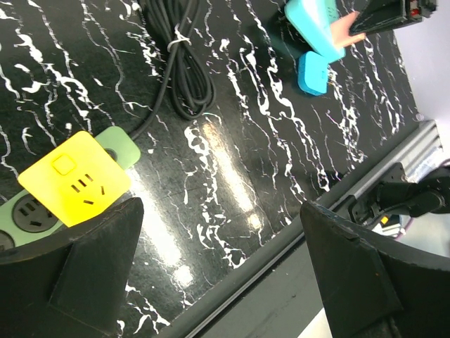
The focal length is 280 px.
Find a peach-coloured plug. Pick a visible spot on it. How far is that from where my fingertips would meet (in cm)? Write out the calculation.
Where the fingertips would meet: pixel (222, 207), depth ≈ 14.9 cm
Peach-coloured plug: pixel (342, 40), depth ≈ 44.3 cm
Ahead = object depth - fingertip depth = 44.3 - 14.9 = 29.4 cm
Right of the fingertips ≈ 19.2 cm
Down from the fingertips ≈ -23.3 cm
Straight-line distance = sqrt(ahead^2 + right^2 + down^2) = sqrt(29.4^2 + 19.2^2 + (-23.3)^2) = 42.1 cm
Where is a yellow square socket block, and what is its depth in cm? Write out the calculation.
Location: (77, 179)
Edge pixels: (46, 206), (106, 153)
Size in pixels = sqrt((106 - 46)^2 + (206 - 153)^2) = 80 px
Real size ≈ 5.8 cm
Distance from the camera = focal length * real size / size in pixels = 280 * 5.8 / 80 = 20.3 cm
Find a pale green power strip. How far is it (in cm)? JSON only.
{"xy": [113, 139], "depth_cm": 28.3}
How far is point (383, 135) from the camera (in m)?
0.579
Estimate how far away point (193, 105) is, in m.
0.326
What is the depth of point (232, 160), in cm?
38.8
